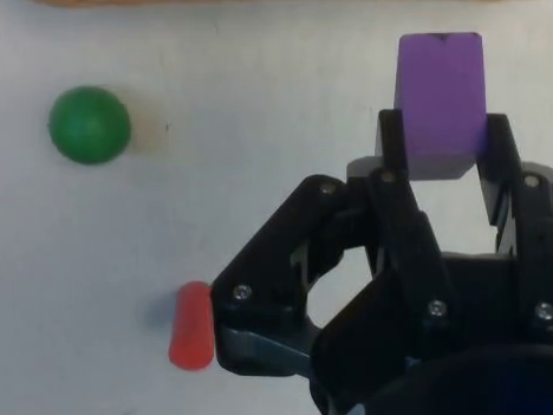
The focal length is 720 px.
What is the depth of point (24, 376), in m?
0.54
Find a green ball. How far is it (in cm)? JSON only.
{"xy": [89, 120], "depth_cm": 39.7}
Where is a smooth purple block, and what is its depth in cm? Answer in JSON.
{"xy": [440, 95], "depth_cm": 20.9}
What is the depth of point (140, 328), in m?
0.53
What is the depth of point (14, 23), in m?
0.40
